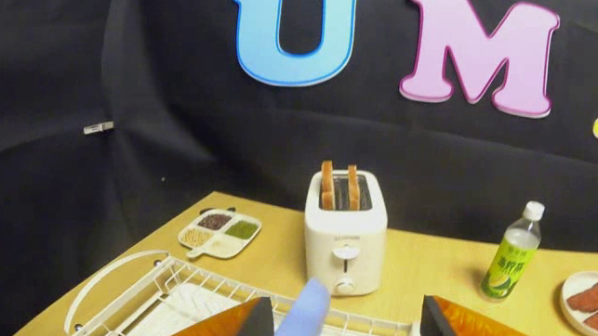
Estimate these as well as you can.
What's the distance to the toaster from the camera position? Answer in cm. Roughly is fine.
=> approximately 40 centimeters
